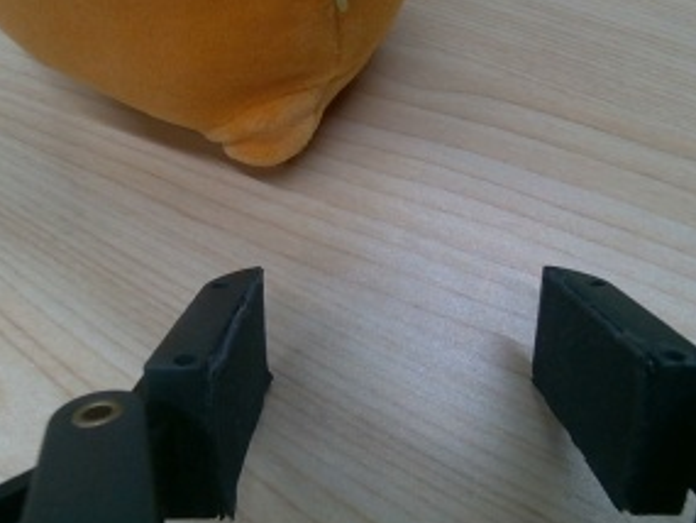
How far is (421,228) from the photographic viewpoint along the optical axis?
0.13m

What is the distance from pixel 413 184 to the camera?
134 mm

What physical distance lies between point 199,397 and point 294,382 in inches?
1.79

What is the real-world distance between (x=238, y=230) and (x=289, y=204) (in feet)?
0.05

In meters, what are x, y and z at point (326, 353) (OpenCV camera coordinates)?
(-0.005, 0.019, 0.111)

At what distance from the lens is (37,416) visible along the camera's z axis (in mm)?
104

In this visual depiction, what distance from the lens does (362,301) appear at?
117mm

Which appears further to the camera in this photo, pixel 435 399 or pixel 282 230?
pixel 282 230

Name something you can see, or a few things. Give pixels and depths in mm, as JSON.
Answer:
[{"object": "table", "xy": [572, 160], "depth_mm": 138}, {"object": "plush toy", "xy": [194, 37], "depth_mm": 101}]

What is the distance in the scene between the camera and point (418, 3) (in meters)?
0.17

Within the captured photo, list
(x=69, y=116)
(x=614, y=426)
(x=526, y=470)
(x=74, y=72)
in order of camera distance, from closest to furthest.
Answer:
(x=614, y=426) → (x=526, y=470) → (x=74, y=72) → (x=69, y=116)

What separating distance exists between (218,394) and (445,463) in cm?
5.2

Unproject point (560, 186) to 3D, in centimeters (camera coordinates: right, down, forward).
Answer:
(5.4, -1.9, 13.3)

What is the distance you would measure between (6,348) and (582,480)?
0.389 feet

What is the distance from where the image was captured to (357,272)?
0.397 ft

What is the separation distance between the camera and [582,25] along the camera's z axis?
0.17 m

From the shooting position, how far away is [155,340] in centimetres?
11.3

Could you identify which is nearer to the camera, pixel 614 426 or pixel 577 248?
pixel 614 426
